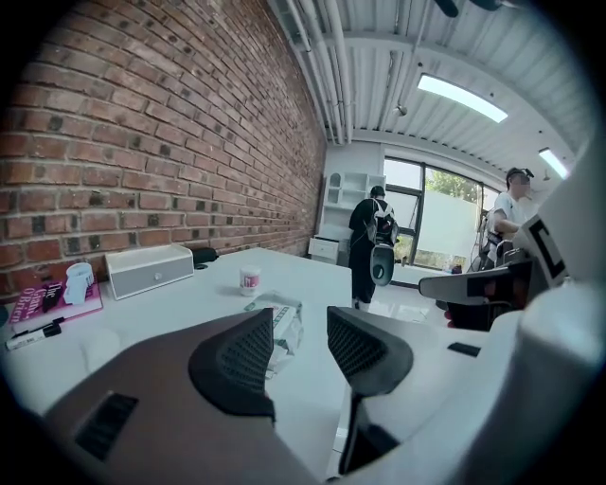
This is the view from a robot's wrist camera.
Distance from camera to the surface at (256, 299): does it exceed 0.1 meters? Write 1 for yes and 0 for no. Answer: 1
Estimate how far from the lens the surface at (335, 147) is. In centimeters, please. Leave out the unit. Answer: 250.5
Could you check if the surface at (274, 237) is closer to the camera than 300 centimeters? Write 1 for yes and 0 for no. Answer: 1
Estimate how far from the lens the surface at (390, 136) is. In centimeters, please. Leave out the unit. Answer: 210.3
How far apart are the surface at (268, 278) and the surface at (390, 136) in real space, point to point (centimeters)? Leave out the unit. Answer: 322.3
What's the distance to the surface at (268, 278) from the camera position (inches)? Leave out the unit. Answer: 19.2
